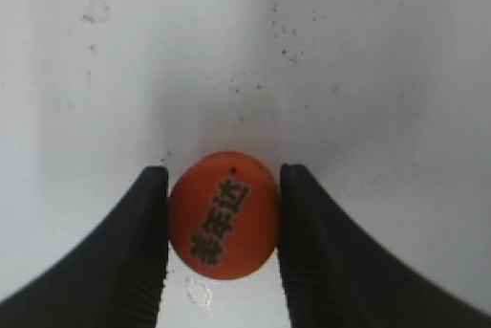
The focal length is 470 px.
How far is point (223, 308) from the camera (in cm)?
14.7
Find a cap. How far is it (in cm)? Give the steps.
Pixel: (224, 215)
Endpoints: (224, 151), (224, 279)
Size in the image = 279 − 151 = 128 px
True size ≈ 3.0 cm
Depth = focal length × true size / size in the image = 470 × 3.0 / 128 = 11.0 cm
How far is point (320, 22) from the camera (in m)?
0.130
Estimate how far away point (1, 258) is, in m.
0.154
